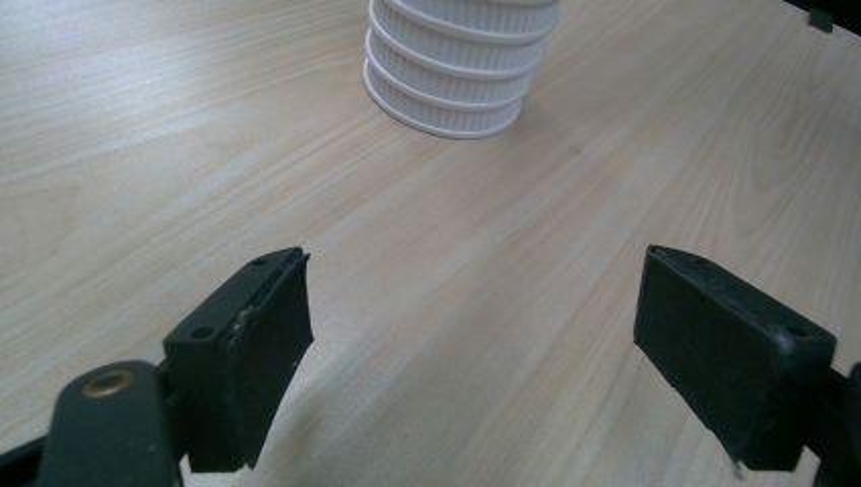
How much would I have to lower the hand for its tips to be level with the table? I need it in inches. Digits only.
1.3
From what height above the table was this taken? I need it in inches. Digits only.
4.9
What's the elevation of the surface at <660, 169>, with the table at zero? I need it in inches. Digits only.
0.0
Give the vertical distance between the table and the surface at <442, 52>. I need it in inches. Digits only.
1.5
